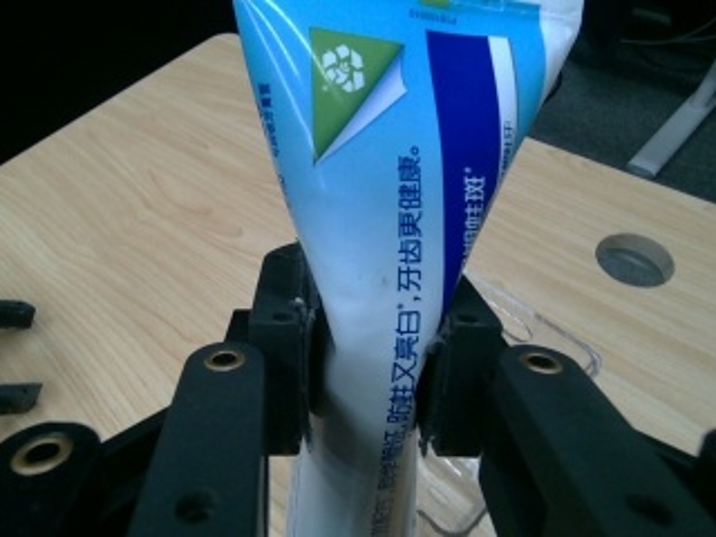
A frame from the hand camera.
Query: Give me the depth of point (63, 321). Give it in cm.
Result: roughly 35.8cm
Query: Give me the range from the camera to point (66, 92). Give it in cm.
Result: roughly 71.5cm
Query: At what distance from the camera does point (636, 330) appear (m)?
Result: roughly 0.329m
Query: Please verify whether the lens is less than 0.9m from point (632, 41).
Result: no
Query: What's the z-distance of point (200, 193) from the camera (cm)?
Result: roughly 43.7cm
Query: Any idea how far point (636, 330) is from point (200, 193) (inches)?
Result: roughly 14.1in
